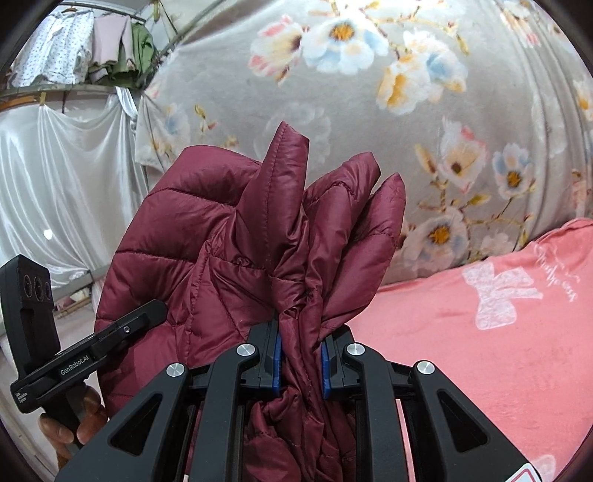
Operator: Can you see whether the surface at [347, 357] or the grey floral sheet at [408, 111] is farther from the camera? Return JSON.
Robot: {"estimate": "grey floral sheet at [408, 111]"}
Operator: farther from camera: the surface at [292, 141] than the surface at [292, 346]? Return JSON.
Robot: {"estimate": true}
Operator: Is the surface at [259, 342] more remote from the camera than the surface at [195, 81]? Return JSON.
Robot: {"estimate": false}
